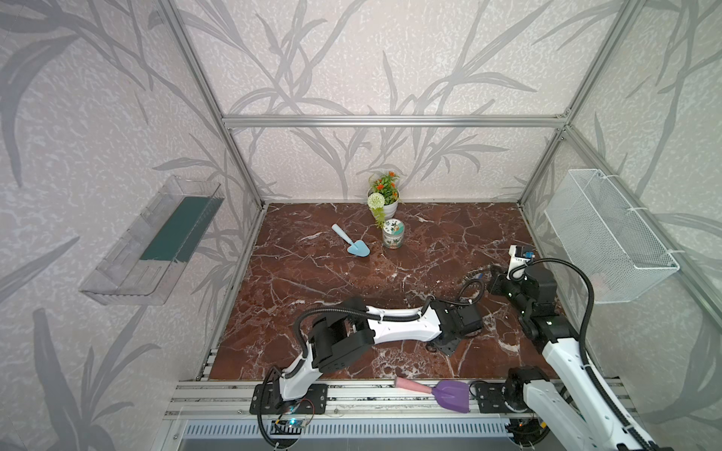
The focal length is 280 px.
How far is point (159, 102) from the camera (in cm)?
72.4
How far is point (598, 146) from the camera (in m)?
0.870
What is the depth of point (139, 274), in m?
0.629
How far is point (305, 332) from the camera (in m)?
0.870
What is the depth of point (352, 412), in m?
0.740
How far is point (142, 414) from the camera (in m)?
0.663
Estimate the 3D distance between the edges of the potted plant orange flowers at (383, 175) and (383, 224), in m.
0.190
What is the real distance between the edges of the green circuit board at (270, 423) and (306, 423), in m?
0.090
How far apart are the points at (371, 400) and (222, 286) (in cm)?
65.3
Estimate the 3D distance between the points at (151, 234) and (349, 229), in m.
0.637
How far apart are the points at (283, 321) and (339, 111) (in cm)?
73.4
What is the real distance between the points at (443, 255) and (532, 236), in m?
0.415
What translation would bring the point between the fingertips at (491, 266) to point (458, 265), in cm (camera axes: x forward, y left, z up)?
21.8, 3.5, -2.6
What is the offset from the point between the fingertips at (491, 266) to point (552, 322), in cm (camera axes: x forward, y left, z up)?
-24.5, -2.7, -8.0
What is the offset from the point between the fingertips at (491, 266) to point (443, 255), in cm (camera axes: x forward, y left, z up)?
24.8, 8.5, 0.9
